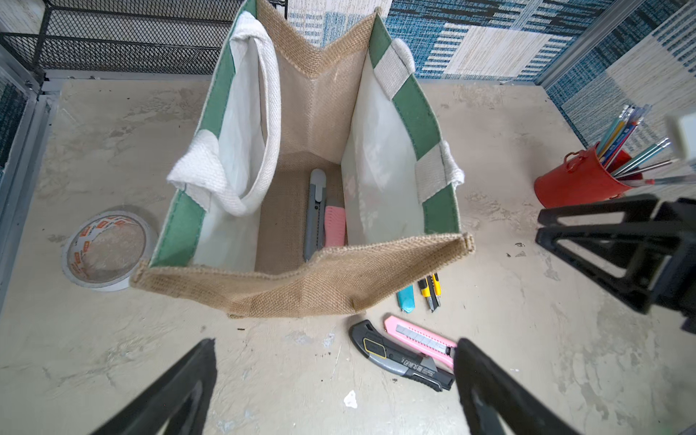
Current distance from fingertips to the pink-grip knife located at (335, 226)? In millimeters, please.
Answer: approx. 283 millimeters
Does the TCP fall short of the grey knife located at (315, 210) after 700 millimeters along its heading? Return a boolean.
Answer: false
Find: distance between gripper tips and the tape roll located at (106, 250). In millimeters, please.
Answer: approx. 370 millimeters
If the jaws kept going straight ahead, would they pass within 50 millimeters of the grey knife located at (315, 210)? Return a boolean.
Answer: false
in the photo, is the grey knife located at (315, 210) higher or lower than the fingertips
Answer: higher
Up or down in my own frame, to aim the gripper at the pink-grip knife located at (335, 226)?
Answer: down
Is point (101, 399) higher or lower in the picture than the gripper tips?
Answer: lower
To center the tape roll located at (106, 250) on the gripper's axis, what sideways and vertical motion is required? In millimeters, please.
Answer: left: 298 millimeters, then down: 97 millimeters
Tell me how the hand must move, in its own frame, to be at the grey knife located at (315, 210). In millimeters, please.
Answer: left: 32 millimeters, then down: 85 millimeters, then forward: 281 millimeters
